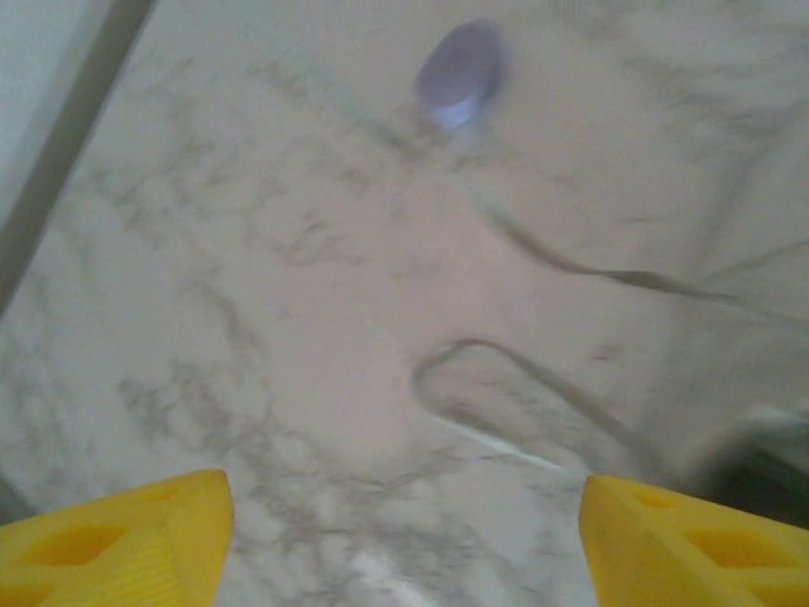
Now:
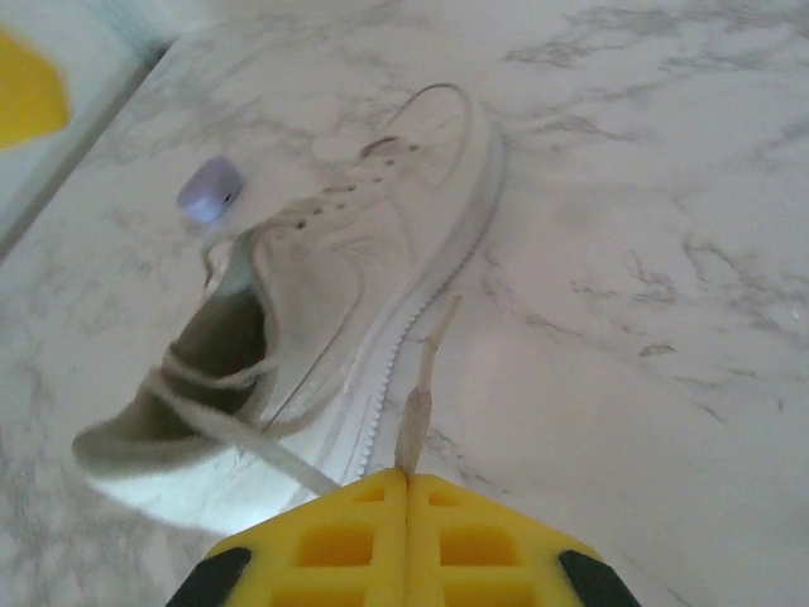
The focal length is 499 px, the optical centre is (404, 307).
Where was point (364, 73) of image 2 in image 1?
out of view
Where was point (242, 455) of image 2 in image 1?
out of view
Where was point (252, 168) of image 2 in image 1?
[513, 41]
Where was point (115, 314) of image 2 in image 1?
[326, 242]
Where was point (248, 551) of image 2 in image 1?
on the gripper
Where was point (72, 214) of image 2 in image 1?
[196, 54]
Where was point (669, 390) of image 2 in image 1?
out of view
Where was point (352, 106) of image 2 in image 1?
out of view
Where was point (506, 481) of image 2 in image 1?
out of view
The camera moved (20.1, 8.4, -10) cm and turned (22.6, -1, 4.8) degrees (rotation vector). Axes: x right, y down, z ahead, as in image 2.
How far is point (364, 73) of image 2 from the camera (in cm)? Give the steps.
In image 1: out of view, so can't triangulate
Depth by eye ≈ 44.7 cm
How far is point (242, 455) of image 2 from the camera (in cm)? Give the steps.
In image 1: out of view, so can't triangulate
Depth by eye ≈ 18.4 cm
